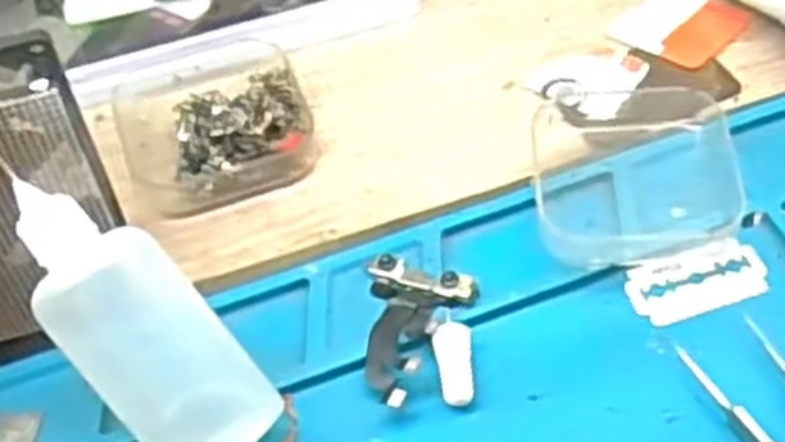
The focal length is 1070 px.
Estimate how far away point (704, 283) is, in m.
0.321
